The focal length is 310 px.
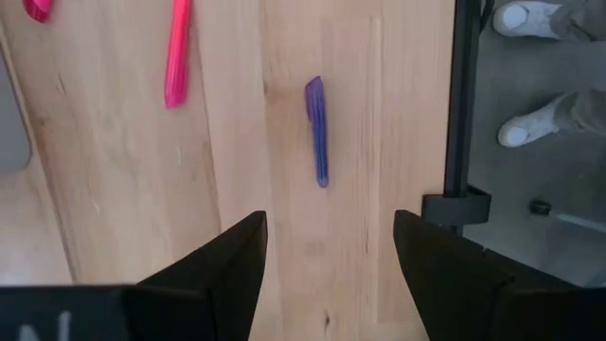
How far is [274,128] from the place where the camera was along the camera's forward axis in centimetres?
25.0

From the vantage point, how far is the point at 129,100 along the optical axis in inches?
9.40

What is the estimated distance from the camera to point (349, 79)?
0.800 ft

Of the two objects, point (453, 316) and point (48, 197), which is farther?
point (48, 197)

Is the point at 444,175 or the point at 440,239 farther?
the point at 444,175

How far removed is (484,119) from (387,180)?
37.77 inches

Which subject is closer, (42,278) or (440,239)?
(440,239)

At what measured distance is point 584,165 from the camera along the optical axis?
1.097 meters

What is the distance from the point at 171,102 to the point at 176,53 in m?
0.036

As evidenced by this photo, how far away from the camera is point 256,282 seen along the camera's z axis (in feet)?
0.298

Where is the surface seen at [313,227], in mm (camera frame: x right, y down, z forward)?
(7, 49, 275)

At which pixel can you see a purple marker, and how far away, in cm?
(317, 132), 24.7 cm

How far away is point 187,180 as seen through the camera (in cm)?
25.8

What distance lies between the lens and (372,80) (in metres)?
0.245

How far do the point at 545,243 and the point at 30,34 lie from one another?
152.6 cm

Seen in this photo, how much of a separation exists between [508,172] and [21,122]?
128.4cm

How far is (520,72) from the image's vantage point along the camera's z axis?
1006mm

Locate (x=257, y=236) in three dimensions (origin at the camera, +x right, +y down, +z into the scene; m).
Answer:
(-0.014, 0.018, 0.089)
